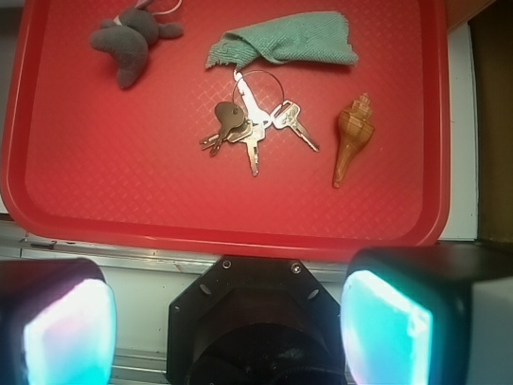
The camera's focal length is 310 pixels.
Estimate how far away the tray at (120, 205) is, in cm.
29.8
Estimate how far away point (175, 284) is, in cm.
28.8
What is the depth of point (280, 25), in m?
0.29
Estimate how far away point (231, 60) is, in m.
0.29
